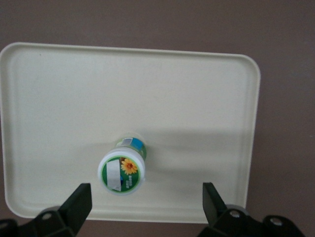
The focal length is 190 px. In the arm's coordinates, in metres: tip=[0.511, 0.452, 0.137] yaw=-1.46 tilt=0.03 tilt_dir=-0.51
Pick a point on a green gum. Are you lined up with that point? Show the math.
Green gum: at (122, 170)
Spot straight below the gripper: (152, 142)
Error right in the image ≈ -0.031 m
Error up in the image ≈ -0.008 m
Image right, in the arm's axes = (cos(yaw), sin(yaw)) = (cos(-1.46), sin(-1.46)) = (0.111, -0.994)
Image up, in the arm's axes = (-sin(yaw), cos(yaw)) = (0.994, 0.111)
Move = error right * image right + error up * image up = -0.031 * (0.111, -0.994) + (-0.008) * (0.994, 0.111) = (-0.011, 0.030) m
New position = tip + move = (0.511, 0.452) + (-0.011, 0.030) = (0.500, 0.482) m
Distance to move = sqrt((-0.011)^2 + 0.030^2) = 0.032 m
Lined up (within 0.02 m)? 0.032 >= 0.02, so no
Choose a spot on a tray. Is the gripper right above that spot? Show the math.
Tray: at (197, 98)
Spot straight below the gripper: (152, 142)
Error right in the image ≈ 0.070 m
Error up in the image ≈ 0.068 m
Image right, in the arm's axes = (cos(yaw), sin(yaw)) = (cos(-1.46), sin(-1.46)) = (0.111, -0.994)
Image up, in the arm's axes = (-sin(yaw), cos(yaw)) = (0.994, 0.111)
Move = error right * image right + error up * image up = 0.070 * (0.111, -0.994) + 0.068 * (0.994, 0.111) = (0.075, -0.062) m
New position = tip + move = (0.511, 0.452) + (0.075, -0.062) = (0.586, 0.390) m
Distance to move = sqrt(0.075^2 + (-0.062)^2) = 0.097 m
Lined up (within 0.02 m)? 0.097 >= 0.02, so no
